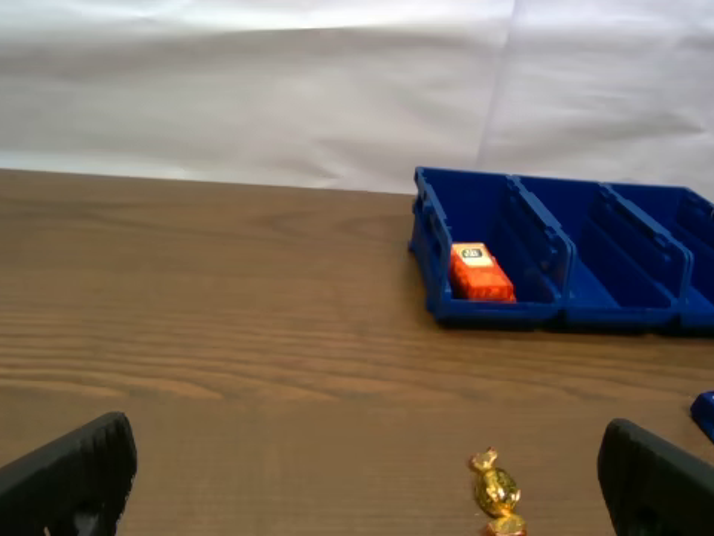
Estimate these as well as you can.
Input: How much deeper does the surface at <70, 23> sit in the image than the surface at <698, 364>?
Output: 11.1 centimeters
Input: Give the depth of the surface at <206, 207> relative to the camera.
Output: 54.2 centimeters
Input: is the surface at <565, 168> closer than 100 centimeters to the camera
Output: yes
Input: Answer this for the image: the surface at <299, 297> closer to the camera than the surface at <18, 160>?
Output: yes
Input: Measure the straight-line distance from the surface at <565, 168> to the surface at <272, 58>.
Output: 38.6 centimeters
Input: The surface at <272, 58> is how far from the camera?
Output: 52.7 centimeters
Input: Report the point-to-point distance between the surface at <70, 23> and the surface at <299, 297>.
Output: 38.5 centimeters
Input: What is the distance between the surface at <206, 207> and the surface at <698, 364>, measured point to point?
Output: 49.5 centimeters
